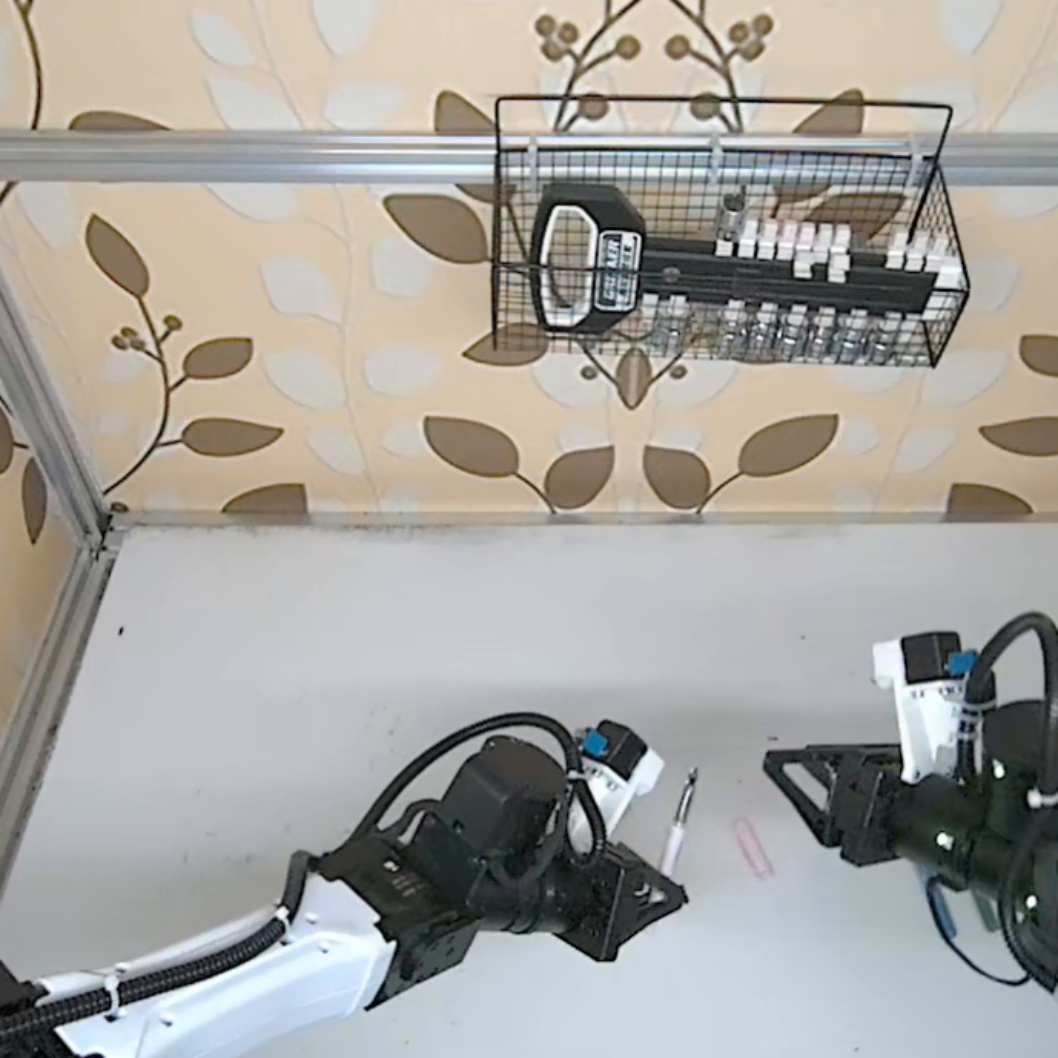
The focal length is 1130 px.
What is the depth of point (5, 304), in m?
1.04
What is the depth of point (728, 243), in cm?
83.1
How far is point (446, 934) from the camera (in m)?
0.62
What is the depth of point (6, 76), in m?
0.90
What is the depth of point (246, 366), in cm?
111.3
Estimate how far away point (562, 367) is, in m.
1.12
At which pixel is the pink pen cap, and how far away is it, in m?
(753, 848), 0.969 m
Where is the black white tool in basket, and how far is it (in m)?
(593, 260), 0.847 m
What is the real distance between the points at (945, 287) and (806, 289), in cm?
10.4
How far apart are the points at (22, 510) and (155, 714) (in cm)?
27.0
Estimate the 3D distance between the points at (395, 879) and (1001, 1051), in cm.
52.1
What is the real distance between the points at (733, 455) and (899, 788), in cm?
58.3
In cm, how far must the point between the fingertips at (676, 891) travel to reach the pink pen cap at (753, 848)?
17.9
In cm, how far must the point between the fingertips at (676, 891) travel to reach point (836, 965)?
17.8
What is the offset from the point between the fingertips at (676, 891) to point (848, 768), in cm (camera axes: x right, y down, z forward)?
9.4, -10.1, -11.4
